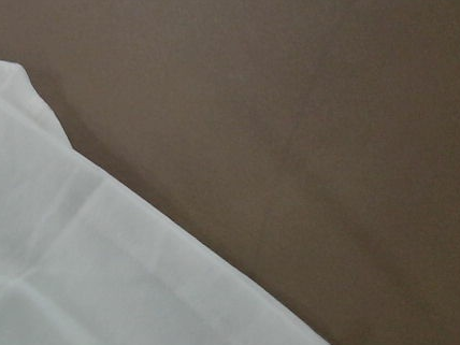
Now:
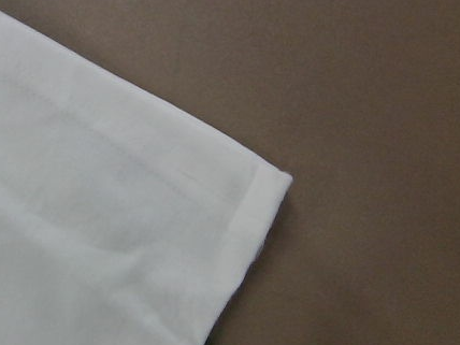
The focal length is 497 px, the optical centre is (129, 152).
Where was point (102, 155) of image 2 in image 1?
[183, 321]
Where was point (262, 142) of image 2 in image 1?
[332, 334]
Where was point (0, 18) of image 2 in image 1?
[103, 178]
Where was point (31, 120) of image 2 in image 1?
[122, 278]
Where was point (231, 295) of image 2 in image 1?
out of view
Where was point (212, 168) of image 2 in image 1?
out of view
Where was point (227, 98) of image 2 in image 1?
[303, 285]
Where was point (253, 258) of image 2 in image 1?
out of view
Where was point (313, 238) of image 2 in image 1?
out of view
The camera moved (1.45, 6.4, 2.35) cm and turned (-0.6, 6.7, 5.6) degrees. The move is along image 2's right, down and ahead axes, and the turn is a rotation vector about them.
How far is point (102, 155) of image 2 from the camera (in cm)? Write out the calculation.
Match in image 1: (183, 321)
Lens distortion: small
With the camera's turn undone = (183, 321) rotated by (0.6, -6.7, -5.6) degrees = (140, 311)
Parallax in y = 311 - 155 = 156 px
Pixels from centre = 311 - 152 = 159 px
Depth = (focal length × move down - pixels from centre × move ahead) / parallax = (497 × 6.4 - 159 × 2.35) / 156 = (3180.8 - 373.65) / 156 = 2807.15 / 156 = 18.0 cm
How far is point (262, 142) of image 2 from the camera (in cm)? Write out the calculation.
Match in image 1: (332, 334)
Lens distortion: small
With the camera's turn undone = (332, 334) rotated by (0.6, -6.7, -5.6) degrees = (282, 304)
Parallax in y = 304 - 142 = 162 px
Pixels from centre = 304 - 152 = 152 px
Depth = (focal length × move down - pixels from centre × move ahead) / parallax = (497 × 6.4 - 152 × 2.35) / 162 = (3180.8 - 357.2) / 162 = 2823.6 / 162 = 17.4 cm
